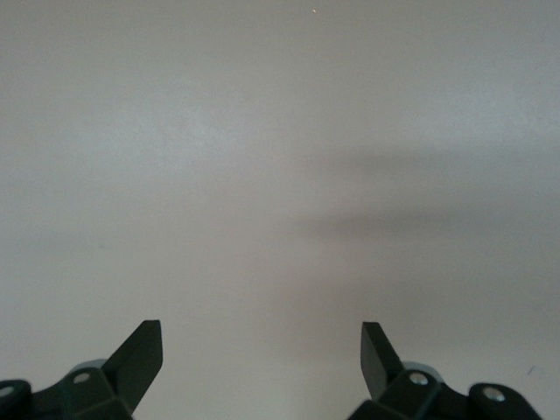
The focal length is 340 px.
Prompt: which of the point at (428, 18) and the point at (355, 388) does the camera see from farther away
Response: point at (355, 388)

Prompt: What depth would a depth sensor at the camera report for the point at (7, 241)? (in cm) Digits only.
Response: 55.0

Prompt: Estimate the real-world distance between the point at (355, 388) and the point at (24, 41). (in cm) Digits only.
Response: 77.4

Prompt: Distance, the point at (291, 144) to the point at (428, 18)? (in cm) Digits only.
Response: 25.5

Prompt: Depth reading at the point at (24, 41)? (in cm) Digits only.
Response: 49.8

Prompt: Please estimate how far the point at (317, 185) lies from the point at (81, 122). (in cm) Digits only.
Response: 37.3

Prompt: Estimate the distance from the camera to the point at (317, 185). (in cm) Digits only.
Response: 51.8

